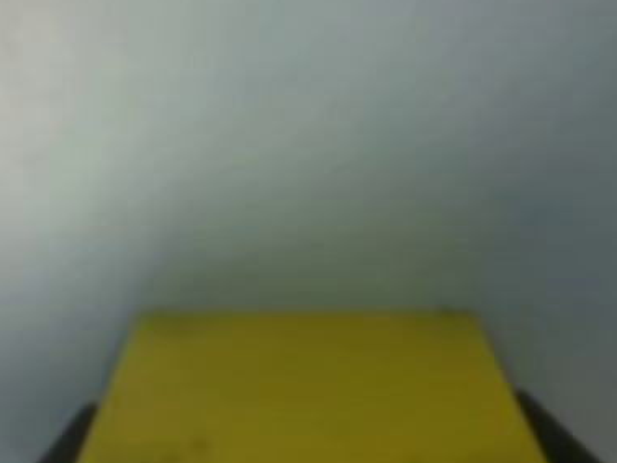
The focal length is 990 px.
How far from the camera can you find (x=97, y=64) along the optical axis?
108 millimetres

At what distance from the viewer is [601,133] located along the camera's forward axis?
0.371ft

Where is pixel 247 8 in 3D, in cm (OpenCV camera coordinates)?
(-0.7, -2.4, 10.7)

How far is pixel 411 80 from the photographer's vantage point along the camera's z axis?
0.110m

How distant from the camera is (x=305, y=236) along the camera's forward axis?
11.5cm

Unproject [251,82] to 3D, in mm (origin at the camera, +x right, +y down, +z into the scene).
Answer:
(-6, -16, 109)

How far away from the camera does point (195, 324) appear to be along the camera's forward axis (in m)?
0.118

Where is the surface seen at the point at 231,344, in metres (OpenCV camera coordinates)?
(-0.009, 0.013, 0.113)

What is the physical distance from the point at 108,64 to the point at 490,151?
0.043 meters

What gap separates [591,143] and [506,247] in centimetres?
1.5

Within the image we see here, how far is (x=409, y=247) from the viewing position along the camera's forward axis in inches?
4.58

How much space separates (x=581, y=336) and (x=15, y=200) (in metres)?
0.068

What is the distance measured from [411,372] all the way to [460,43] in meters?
0.036

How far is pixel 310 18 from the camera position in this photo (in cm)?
10.7

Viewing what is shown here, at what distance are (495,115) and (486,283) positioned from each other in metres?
0.020

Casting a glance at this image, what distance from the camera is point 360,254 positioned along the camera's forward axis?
0.116 metres

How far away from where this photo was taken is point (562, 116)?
0.112 m
